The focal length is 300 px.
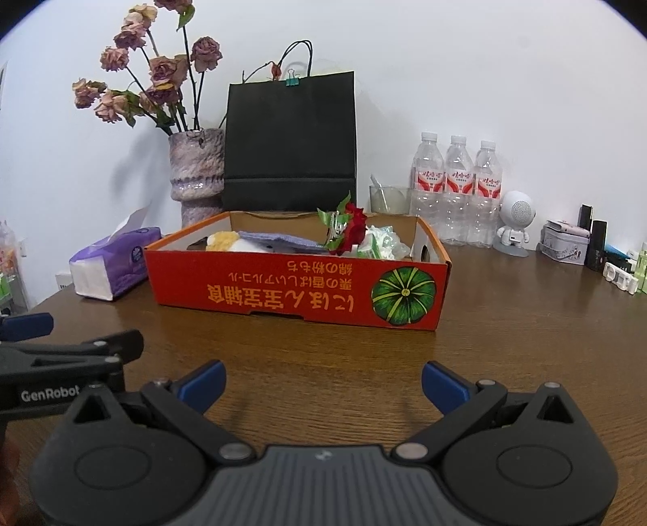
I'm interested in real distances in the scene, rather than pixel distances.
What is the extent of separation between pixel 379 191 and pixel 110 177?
0.796 metres

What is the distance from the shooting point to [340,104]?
17.81 inches

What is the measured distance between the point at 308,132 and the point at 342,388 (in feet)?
1.485

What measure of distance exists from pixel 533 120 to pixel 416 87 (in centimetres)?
28.1

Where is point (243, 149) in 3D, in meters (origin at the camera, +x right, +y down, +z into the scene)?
(-0.156, -0.271, 0.514)

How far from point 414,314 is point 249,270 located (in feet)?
0.538

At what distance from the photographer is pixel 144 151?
2.152 feet

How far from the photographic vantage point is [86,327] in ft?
0.909

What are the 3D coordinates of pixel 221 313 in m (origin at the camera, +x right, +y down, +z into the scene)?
(-0.113, 0.024, 0.314)

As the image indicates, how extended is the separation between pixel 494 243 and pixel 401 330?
0.436 metres

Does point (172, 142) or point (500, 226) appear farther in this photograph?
point (500, 226)

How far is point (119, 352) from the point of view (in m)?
0.138

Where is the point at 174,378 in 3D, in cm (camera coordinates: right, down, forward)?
(-12.3, 7.1, 21.6)

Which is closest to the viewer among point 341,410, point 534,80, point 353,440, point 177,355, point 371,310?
point 353,440

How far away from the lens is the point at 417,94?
20.12 inches

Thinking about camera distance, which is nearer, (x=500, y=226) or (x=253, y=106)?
(x=253, y=106)

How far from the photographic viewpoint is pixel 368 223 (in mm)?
468

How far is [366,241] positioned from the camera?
12.83 inches

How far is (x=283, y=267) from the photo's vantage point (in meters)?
0.277

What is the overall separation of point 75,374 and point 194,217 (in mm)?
572

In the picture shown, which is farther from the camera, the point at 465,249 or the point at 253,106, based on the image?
the point at 465,249

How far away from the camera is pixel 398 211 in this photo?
22.53 inches

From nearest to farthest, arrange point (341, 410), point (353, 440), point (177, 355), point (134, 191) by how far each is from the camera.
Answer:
point (353, 440)
point (341, 410)
point (177, 355)
point (134, 191)
